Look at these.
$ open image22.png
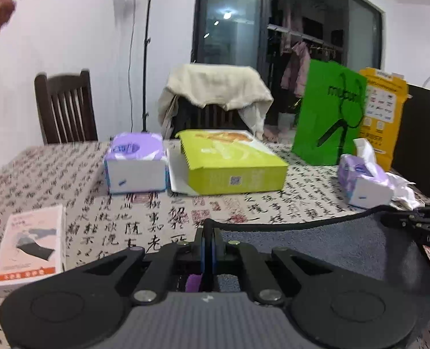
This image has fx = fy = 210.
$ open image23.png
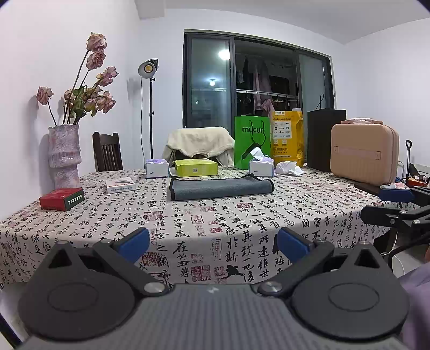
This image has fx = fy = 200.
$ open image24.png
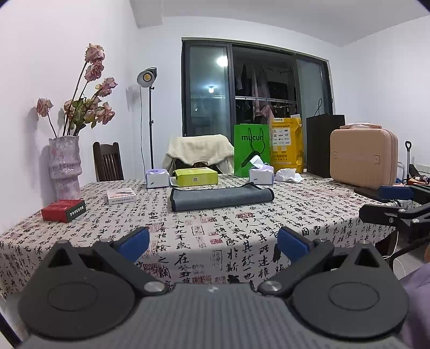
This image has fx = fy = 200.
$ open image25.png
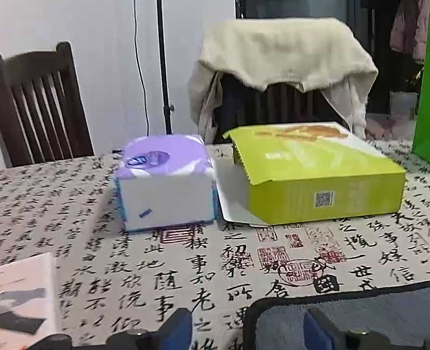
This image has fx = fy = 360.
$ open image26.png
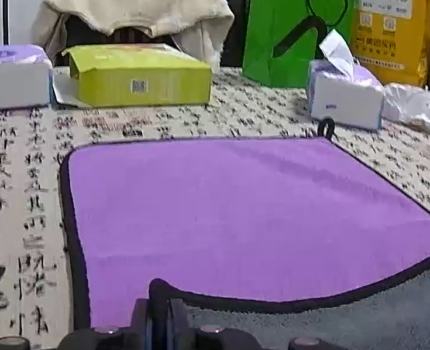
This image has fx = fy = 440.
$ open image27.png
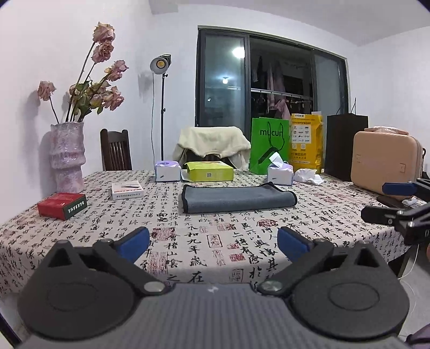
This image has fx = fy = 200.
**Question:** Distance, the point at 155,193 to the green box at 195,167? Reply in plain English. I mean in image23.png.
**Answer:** The real-world distance between the point at 155,193 and the green box at 195,167 is approximately 28.2 cm.

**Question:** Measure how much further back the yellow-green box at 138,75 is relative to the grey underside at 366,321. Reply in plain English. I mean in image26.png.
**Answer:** Along the viewing axis, the yellow-green box at 138,75 lies beyond the grey underside at 366,321 by 32.8 cm.

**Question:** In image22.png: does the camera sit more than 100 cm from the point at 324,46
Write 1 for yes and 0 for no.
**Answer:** 1

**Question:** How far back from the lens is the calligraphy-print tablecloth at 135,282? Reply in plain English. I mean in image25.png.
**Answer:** Measured from the camera, the calligraphy-print tablecloth at 135,282 is 29.2 cm away.

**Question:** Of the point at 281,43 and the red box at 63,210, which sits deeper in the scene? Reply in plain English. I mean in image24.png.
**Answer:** Out of the point at 281,43 and the red box at 63,210, the one further from the camera is the point at 281,43.

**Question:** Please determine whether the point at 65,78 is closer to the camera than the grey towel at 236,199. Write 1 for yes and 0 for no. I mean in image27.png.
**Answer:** 0

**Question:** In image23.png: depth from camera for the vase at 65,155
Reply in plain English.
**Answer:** As far as I can tell, the vase at 65,155 is 55.2 cm from the camera.

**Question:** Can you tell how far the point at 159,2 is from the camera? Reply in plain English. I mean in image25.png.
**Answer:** Relative to the camera, the point at 159,2 sits at a depth of 146.5 cm.

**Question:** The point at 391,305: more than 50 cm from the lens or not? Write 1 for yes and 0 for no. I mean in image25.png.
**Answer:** 0

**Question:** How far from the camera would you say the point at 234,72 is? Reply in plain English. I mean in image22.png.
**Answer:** The image puts the point at 234,72 at a depth of 119.8 cm.

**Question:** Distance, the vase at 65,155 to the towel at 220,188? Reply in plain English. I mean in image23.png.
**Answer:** A straight line from the vase at 65,155 to the towel at 220,188 would be 54.5 cm long.

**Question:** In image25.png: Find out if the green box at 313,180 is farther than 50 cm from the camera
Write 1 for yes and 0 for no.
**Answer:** 0

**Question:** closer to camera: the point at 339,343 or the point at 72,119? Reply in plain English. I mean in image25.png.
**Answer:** For the point at 339,343 versus the point at 72,119, closer to the camera is the point at 339,343.

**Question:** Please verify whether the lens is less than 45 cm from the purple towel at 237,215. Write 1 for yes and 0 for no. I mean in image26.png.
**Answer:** 1

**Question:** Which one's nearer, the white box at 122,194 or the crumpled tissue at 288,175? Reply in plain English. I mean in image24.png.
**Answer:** The nearer to the camera, of the white box at 122,194 and the crumpled tissue at 288,175, is the white box.

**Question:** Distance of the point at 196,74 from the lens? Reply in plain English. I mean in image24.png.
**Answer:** The point at 196,74 sits 234.3 cm from the camera.

